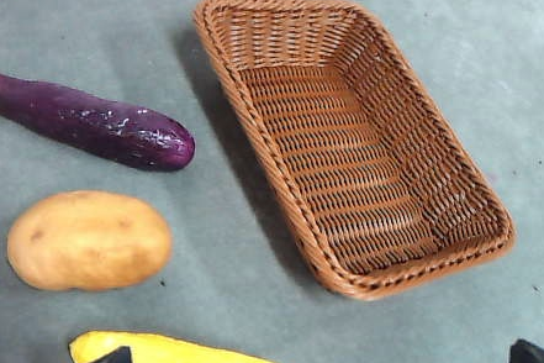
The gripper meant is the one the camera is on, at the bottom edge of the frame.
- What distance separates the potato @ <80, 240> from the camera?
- Around 32.8 centimetres
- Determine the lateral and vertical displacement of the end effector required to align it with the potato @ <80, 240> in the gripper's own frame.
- Left: 14.2 centimetres / down: 3.9 centimetres
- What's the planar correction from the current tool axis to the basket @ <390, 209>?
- Right: 6.0 centimetres / down: 7.3 centimetres
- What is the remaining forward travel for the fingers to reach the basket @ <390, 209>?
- Around 37.2 centimetres
